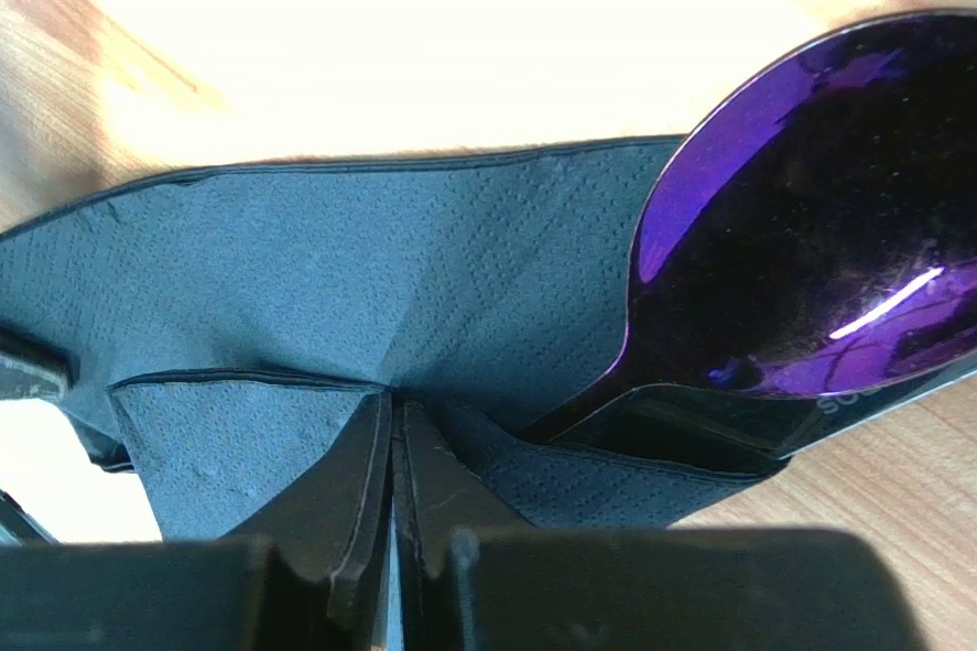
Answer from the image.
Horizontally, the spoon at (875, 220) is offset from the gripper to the right.
